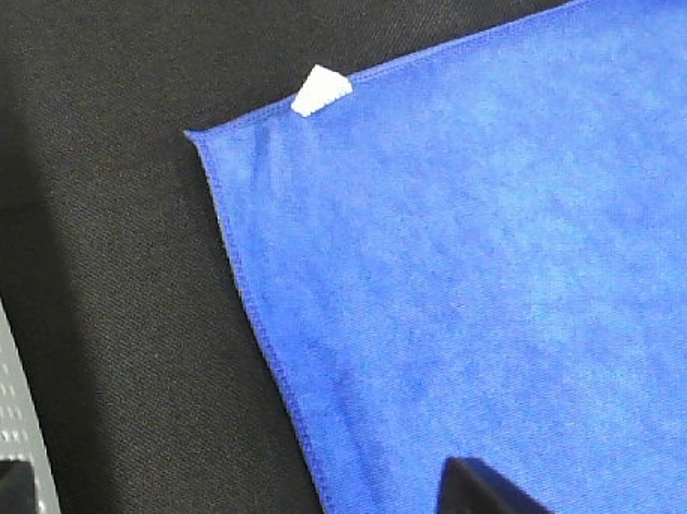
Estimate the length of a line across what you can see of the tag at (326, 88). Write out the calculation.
True size ≈ 2.5 cm
Opposite edges: (310, 115), (336, 72)
Size in the image = √((336 − 310)² + (115 − 72)²) = 50 px
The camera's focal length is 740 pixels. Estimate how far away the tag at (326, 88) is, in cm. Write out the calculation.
Distance from the camera = focal length × true size / size in the image = 740 × 2.5 / 50 = 37.0 cm
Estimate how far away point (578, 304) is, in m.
0.342
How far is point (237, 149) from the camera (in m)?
0.368
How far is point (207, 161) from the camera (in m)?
0.369
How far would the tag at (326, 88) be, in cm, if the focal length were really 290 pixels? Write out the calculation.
Distance from the camera = focal length × true size / size in the image = 290 × 2.5 / 50 = 14.5 cm
